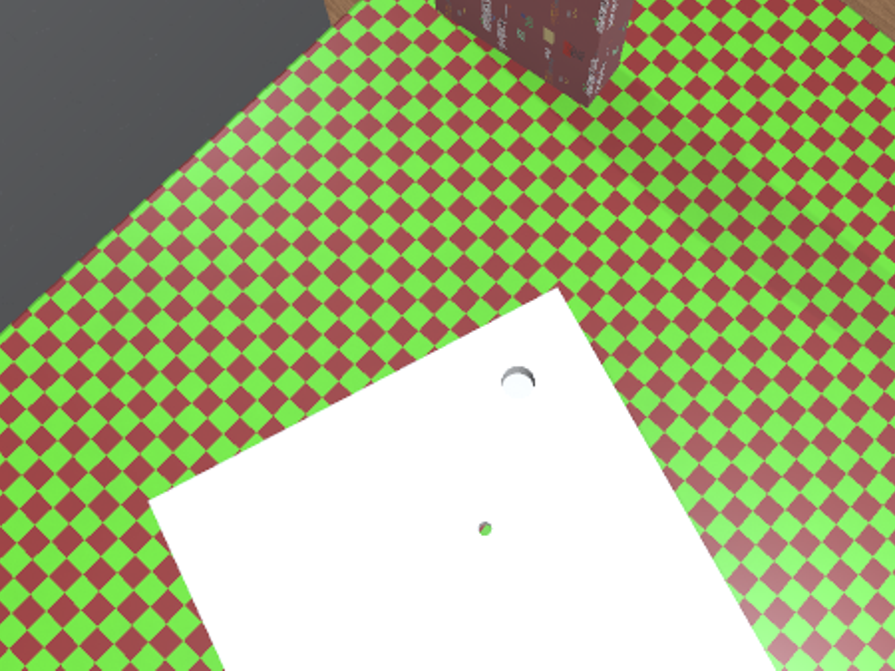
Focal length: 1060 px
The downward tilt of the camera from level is 77 deg.
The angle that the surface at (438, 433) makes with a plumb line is 90 deg.
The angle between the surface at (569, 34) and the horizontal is 90 deg.
